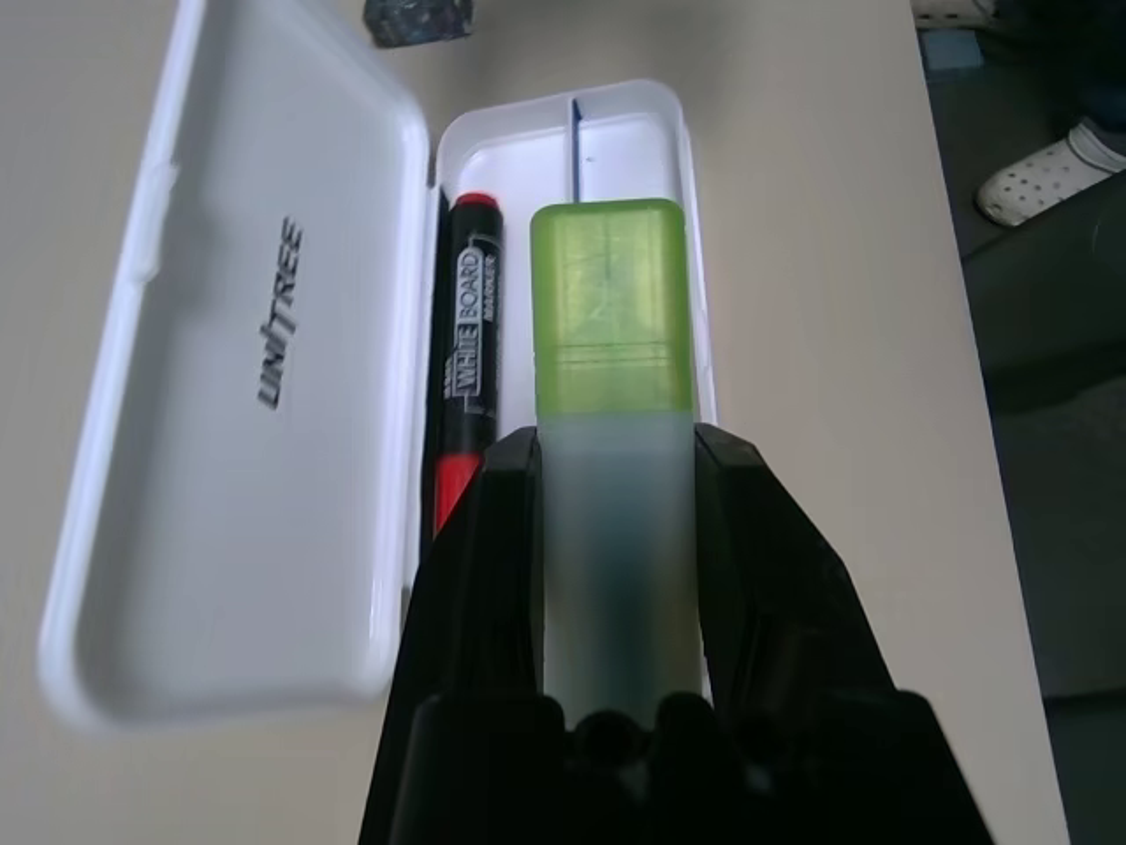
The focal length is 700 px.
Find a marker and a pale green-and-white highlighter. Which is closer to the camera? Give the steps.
Marker: at (467, 337), depth: about 21.3 cm
Pale green-and-white highlighter: at (607, 300), depth: about 11.5 cm
Comparison: 11.5 < 21.3
Closer to the camera: pale green-and-white highlighter
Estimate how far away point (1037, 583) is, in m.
0.810
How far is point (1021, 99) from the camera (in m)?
1.003
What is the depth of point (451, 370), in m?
0.211
